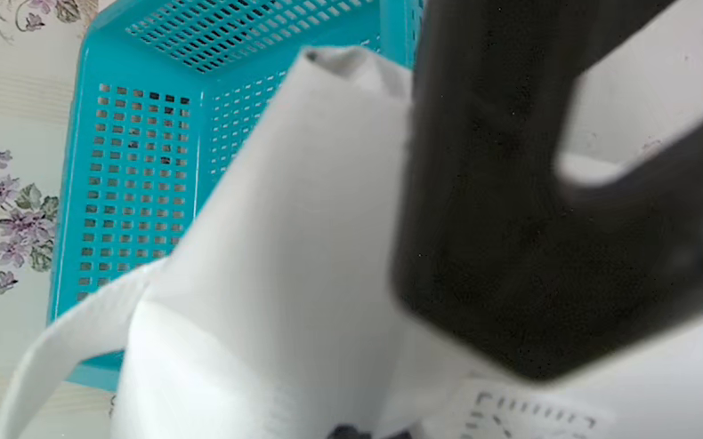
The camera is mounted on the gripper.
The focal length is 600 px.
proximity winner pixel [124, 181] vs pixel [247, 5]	pixel [247, 5]
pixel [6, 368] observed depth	51 cm
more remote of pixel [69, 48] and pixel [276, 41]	pixel [69, 48]
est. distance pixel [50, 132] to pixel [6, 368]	19 cm
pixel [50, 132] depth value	55 cm
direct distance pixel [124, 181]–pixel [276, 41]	17 cm
